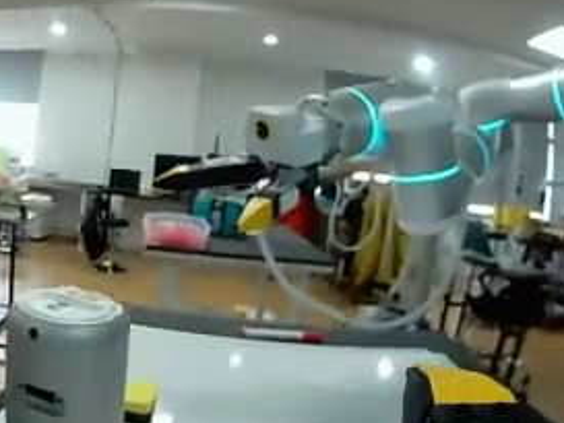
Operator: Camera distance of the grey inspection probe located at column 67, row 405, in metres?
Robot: Somewhere near 0.133 metres.
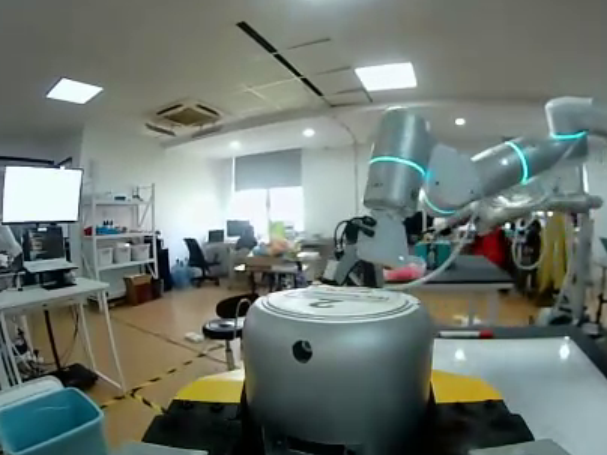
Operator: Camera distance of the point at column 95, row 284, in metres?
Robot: Somewhere near 1.616 metres.
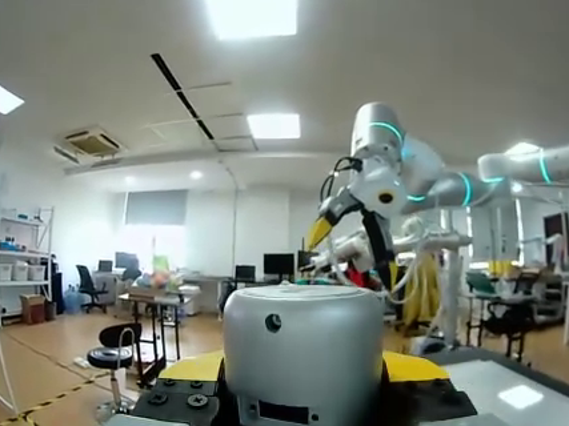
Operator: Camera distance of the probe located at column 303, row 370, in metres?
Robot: Somewhere near 0.064 metres.
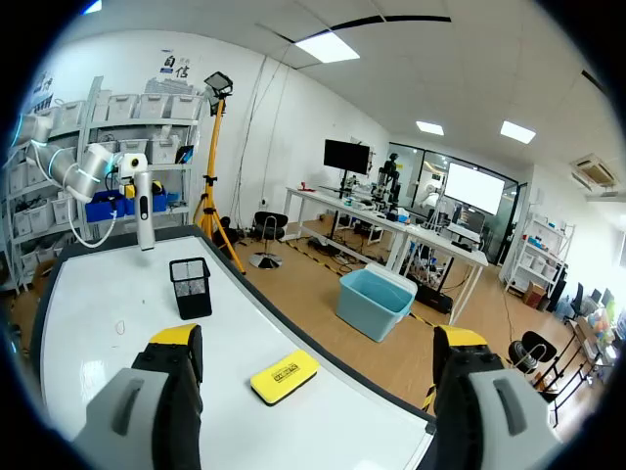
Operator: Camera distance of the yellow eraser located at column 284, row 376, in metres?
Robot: Somewhere near 0.253 metres.
